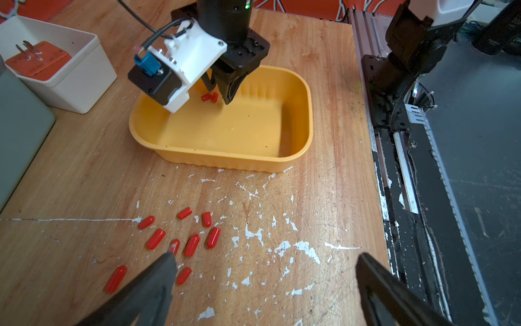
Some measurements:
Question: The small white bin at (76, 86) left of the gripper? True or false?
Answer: True.

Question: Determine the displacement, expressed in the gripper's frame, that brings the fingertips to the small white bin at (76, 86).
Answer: 28.6cm to the left, 5.2cm up, 23.3cm forward.

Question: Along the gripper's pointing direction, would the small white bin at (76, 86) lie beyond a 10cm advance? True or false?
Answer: True.

